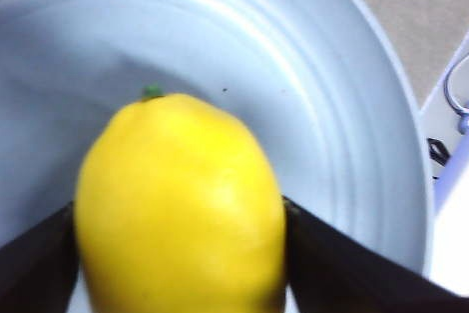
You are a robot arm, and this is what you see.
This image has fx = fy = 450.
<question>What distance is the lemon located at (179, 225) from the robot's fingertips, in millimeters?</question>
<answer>About 31 mm.</answer>
